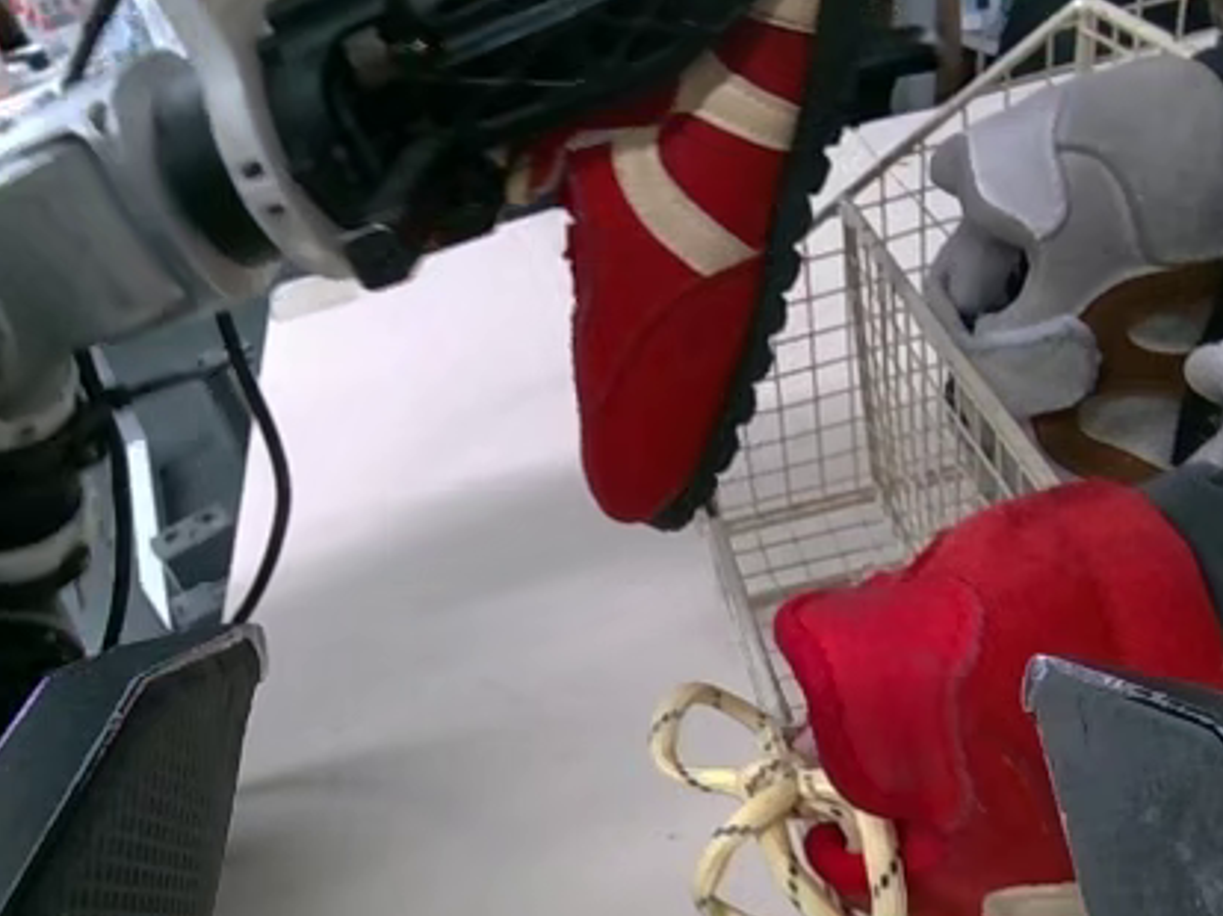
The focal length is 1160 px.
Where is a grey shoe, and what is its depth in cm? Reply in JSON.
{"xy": [1079, 273], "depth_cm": 24.4}
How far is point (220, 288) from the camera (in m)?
0.276
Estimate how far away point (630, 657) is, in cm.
42.1
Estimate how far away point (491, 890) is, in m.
0.365
